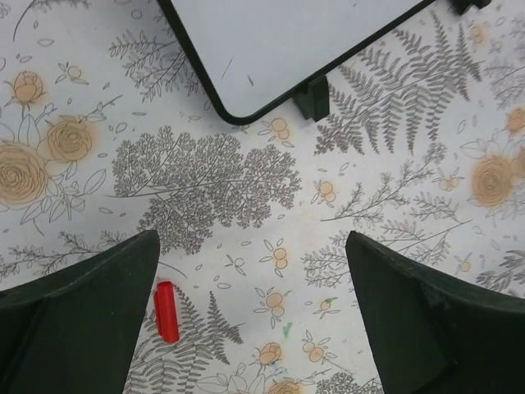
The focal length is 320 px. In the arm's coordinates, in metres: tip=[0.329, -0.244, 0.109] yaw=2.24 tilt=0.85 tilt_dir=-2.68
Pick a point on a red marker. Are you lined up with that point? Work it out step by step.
Red marker: pixel (165, 299)
Going straight down, the gripper lands at: (227, 218)
Offset right in the picture ≈ -0.044 m
Offset up in the picture ≈ -0.056 m
Picture right, in the arm's axes = (cos(yaw), sin(yaw)) = (cos(2.24), sin(2.24)) = (-0.620, 0.784)
Picture up, in the arm's axes = (-sin(yaw), cos(yaw)) = (-0.784, -0.620)
Move = offset right × picture right + offset up × picture up = -0.044 × (-0.620, 0.784) + (-0.056) × (-0.784, -0.620) = (0.071, 0.000) m
Target = tip + move = (0.329, -0.244) + (0.071, 0.000) = (0.400, -0.244) m
Distance to move = √(0.071² + 0.000²) = 0.071 m
Lined up (within 0.02 m)? 0.071 ≥ 0.02, so no
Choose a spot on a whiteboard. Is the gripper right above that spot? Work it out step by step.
Whiteboard: pixel (257, 48)
Going straight down, the gripper lands at: (227, 218)
Offset right in the picture ≈ 0.010 m
Offset up in the picture ≈ 0.101 m
Picture right, in the arm's axes = (cos(yaw), sin(yaw)) = (cos(2.24), sin(2.24)) = (-0.620, 0.784)
Picture up, in the arm's axes = (-sin(yaw), cos(yaw)) = (-0.784, -0.620)
Move = offset right × picture right + offset up × picture up = 0.010 × (-0.620, 0.784) + 0.101 × (-0.784, -0.620) = (-0.085, -0.055) m
Target = tip + move = (0.329, -0.244) + (-0.085, -0.055) = (0.244, -0.299) m
Distance to move = √((-0.085)² + (-0.055)²) = 0.101 m
Lined up (within 0.02 m)? 0.101 ≥ 0.02, so no
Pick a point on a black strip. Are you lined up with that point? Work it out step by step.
Black strip: pixel (208, 88)
Going straight down, the gripper lands at: (227, 218)
Offset right in the picture ≈ -0.018 m
Offset up in the picture ≈ 0.079 m
Picture right, in the arm's axes = (cos(yaw), sin(yaw)) = (cos(2.24), sin(2.24)) = (-0.620, 0.784)
Picture up, in the arm's axes = (-sin(yaw), cos(yaw)) = (-0.784, -0.620)
Move = offset right × picture right + offset up × picture up = -0.018 × (-0.620, 0.784) + 0.079 × (-0.784, -0.620) = (-0.051, -0.063) m
Target = tip + move = (0.329, -0.244) + (-0.051, -0.063) = (0.278, -0.307) m
Distance to move = √((-0.051)² + (-0.063)²) = 0.081 m
Lined up (within 0.02 m)? 0.081 ≥ 0.02, so no
